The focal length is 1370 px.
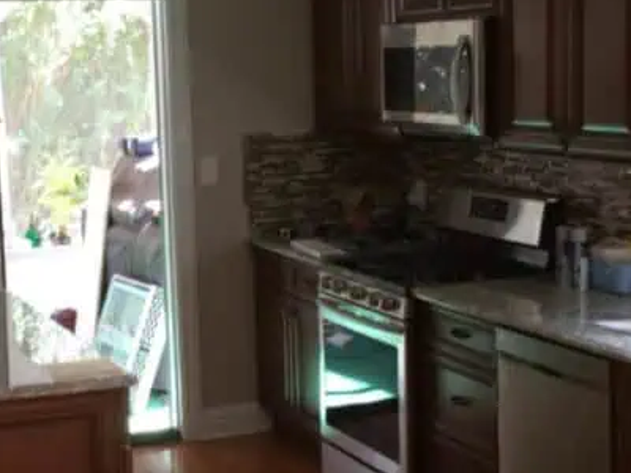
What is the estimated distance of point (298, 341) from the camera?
548cm

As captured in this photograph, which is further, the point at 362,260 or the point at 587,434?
the point at 362,260

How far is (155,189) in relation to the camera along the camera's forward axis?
21.4 feet

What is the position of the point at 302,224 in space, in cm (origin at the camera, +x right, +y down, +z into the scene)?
(-6, -5, 594)

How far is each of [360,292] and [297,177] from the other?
124 centimetres

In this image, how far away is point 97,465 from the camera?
11.1ft

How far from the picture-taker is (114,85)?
691 cm

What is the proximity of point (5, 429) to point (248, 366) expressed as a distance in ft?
9.00

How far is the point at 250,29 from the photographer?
5.81 m

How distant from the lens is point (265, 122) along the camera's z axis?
5.87m

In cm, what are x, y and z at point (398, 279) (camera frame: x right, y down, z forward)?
(28, 15, 464)

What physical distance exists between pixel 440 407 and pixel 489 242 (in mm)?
932

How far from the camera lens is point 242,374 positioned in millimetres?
5956

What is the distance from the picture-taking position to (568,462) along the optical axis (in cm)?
378

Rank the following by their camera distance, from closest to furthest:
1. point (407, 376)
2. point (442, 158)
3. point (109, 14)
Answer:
1. point (407, 376)
2. point (442, 158)
3. point (109, 14)

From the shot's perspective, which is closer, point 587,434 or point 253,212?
point 587,434

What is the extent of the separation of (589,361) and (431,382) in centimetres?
90

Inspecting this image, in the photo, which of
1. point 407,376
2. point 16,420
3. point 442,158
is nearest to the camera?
point 16,420

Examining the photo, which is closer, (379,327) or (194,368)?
(379,327)

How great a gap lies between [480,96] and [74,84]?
9.62ft

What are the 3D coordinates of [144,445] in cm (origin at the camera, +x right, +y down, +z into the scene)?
(-74, 90, 582)

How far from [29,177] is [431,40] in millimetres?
3103

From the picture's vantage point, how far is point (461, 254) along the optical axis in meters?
5.13
